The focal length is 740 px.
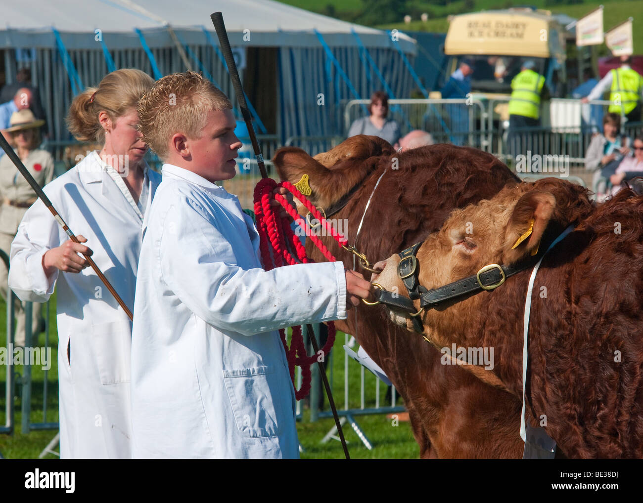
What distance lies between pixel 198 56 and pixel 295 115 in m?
3.06

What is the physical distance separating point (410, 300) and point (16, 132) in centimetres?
742

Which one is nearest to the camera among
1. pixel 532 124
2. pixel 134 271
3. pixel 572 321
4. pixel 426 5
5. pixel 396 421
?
pixel 572 321

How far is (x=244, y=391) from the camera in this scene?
2.40 m

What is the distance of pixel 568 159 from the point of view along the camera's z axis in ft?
41.9

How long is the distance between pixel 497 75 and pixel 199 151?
19.6 metres

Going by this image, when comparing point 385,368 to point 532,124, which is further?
point 532,124

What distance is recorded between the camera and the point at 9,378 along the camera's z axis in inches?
245

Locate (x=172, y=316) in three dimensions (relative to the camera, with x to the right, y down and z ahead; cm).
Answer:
(-50, 22, 244)

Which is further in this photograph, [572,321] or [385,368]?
[385,368]

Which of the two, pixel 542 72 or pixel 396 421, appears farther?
pixel 542 72

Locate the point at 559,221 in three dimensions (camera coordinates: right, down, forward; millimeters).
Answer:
(747, -94, 2305)

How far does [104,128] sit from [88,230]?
0.50m

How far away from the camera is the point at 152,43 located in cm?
1595

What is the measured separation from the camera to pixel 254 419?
2395 mm

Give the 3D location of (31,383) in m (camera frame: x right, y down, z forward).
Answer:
(-2.99, 1.36, 7.58)

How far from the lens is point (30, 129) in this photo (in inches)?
344

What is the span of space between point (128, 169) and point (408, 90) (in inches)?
689

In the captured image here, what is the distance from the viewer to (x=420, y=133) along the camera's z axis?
7727mm

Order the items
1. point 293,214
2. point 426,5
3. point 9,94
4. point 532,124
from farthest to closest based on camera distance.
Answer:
point 426,5 > point 532,124 > point 9,94 > point 293,214

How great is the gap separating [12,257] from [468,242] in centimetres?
207

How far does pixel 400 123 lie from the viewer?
1697 cm

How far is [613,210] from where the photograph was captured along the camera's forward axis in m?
2.36
